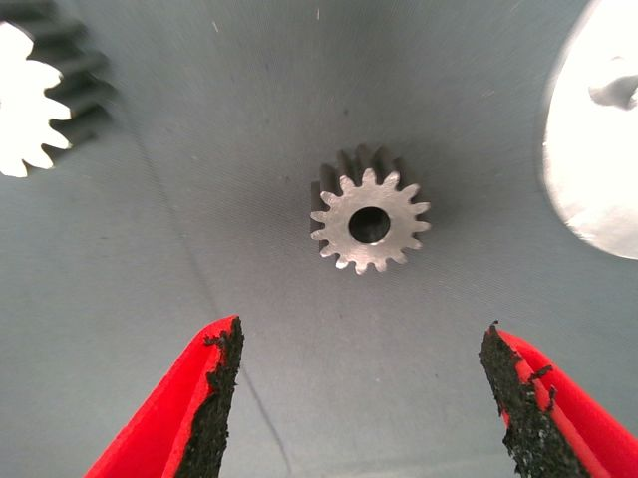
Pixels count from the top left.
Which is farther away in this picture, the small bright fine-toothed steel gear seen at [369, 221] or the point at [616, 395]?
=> point at [616, 395]
